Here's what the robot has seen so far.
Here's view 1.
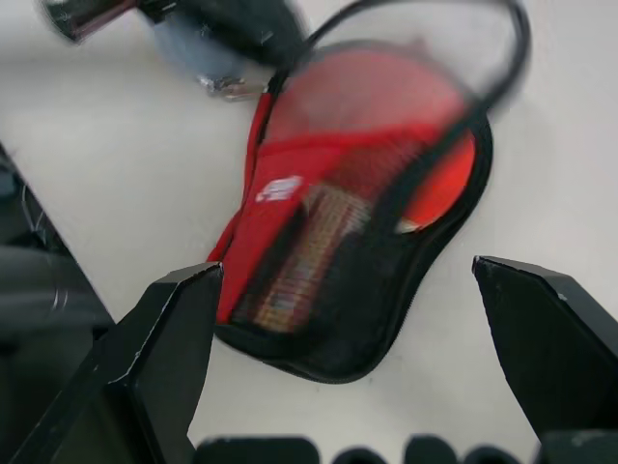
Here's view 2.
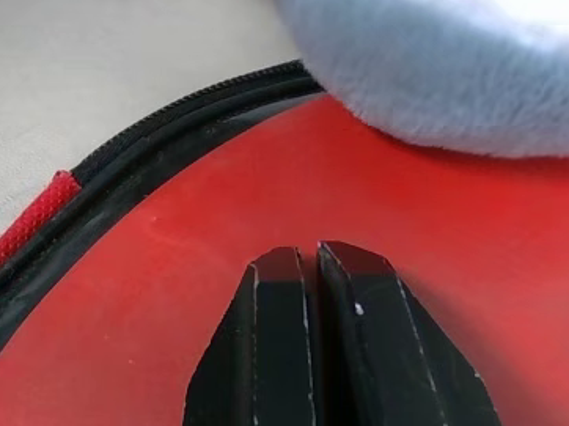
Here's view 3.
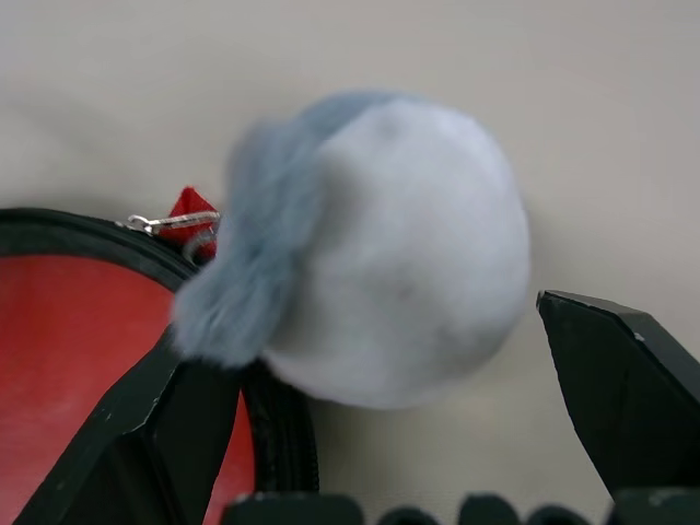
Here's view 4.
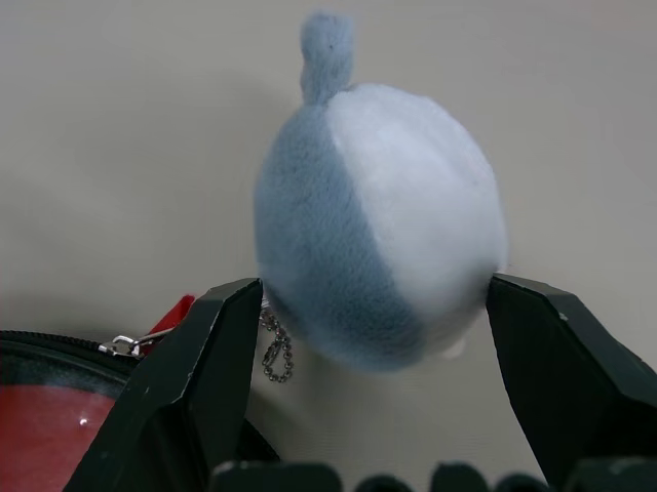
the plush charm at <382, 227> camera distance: 82 millimetres.
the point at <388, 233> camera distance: 82 millimetres.
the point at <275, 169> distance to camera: 94 millimetres.
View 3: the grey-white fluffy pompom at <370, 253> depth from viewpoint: 81 millimetres.
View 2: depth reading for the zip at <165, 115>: 121 millimetres.
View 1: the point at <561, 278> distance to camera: 77 millimetres.
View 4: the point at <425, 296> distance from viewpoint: 86 millimetres.
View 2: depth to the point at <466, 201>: 112 millimetres.
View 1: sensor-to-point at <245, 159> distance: 268 millimetres.
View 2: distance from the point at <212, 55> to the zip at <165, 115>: 43 millimetres.
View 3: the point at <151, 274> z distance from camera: 139 millimetres.
